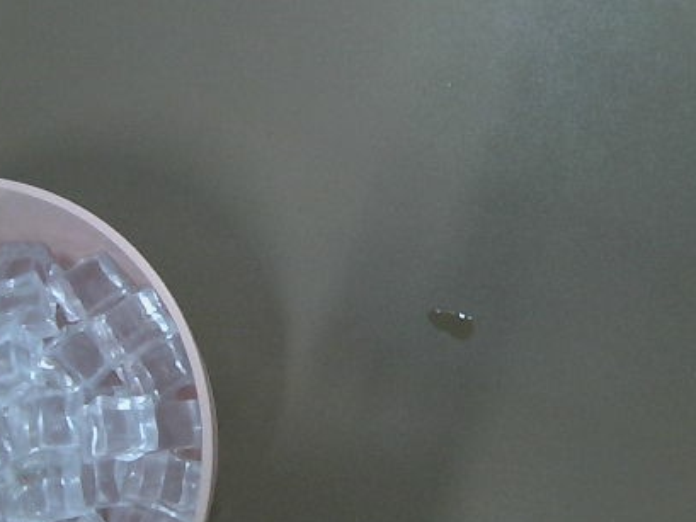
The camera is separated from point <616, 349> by 35 cm.
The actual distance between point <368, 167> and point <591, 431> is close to 16 cm.
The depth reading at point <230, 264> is 37 cm.
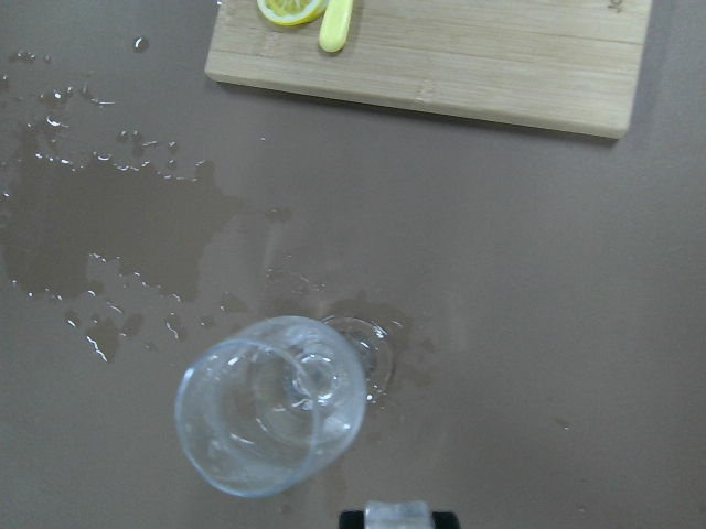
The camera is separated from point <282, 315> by 40 cm.
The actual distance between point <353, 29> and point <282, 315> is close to 23 cm.
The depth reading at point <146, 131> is 44 cm.
